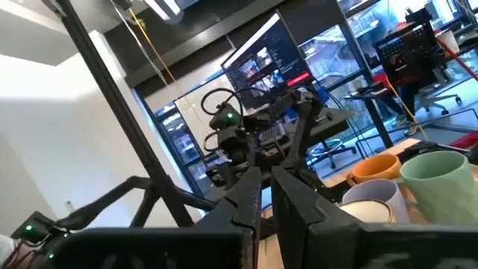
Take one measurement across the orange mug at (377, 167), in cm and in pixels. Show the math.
Physical size ≈ 9.4 cm
Edge pixels: (349, 172), (400, 164)
Apparent size = √((400 − 349)² + (172 − 164)²) = 52 px
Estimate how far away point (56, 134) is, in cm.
280.0
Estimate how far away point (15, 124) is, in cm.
242.4
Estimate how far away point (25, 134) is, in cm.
248.1
